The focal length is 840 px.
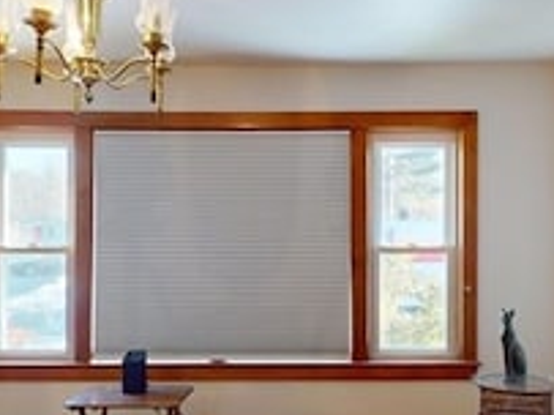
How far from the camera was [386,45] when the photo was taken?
4403 millimetres

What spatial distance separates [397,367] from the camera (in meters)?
4.78

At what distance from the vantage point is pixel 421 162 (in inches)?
195

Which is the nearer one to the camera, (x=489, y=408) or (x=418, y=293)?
(x=489, y=408)

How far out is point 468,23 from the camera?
3.96 metres

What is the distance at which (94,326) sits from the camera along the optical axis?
16.3ft

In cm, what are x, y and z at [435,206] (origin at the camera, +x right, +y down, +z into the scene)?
(95, 0, 493)

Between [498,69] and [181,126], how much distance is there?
6.08ft

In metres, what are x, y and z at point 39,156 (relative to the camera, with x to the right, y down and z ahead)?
(-1.37, -0.28, 5.11)

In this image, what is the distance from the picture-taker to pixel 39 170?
5097 mm

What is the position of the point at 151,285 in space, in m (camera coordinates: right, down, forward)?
(-0.72, 0.47, 4.95)

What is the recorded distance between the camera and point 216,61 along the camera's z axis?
487 cm

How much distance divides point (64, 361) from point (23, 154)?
124 centimetres

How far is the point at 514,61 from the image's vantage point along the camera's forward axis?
15.6 ft

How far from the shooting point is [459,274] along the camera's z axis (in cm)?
484

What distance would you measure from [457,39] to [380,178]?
39.1 inches

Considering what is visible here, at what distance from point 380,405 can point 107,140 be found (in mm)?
2209

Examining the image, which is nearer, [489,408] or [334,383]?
[489,408]

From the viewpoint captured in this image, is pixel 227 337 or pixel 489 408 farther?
pixel 227 337

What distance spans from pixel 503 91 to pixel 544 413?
6.26 ft

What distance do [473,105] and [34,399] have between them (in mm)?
3077
